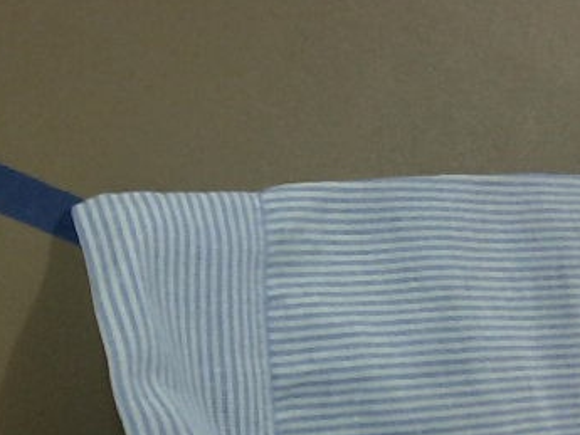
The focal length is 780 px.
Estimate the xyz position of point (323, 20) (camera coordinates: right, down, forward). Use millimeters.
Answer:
(8, -48, 197)

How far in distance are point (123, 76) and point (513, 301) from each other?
0.11 metres

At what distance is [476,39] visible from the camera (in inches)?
8.60

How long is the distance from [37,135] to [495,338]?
0.401 feet

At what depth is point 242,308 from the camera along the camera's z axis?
0.17 meters

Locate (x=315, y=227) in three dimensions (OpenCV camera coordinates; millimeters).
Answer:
(6, 2, 185)

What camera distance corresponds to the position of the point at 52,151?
160mm

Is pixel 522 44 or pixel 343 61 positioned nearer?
pixel 343 61

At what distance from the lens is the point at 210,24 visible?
0.18 metres

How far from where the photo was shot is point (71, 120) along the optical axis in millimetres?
164

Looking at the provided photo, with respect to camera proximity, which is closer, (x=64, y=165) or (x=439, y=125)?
(x=64, y=165)

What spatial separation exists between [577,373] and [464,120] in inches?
2.88

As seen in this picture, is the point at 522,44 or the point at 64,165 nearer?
the point at 64,165

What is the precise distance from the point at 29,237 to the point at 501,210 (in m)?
0.12

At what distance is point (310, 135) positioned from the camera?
7.49 inches

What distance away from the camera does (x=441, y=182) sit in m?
0.20

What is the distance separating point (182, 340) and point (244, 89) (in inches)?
2.39

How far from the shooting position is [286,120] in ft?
0.62

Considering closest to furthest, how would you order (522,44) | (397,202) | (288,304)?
(288,304) < (397,202) < (522,44)

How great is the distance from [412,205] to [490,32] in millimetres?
56

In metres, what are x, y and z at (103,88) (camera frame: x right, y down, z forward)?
(-0.040, -0.028, 0.168)

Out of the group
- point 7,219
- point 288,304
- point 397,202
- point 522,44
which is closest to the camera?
point 7,219

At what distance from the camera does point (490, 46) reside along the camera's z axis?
0.22 metres
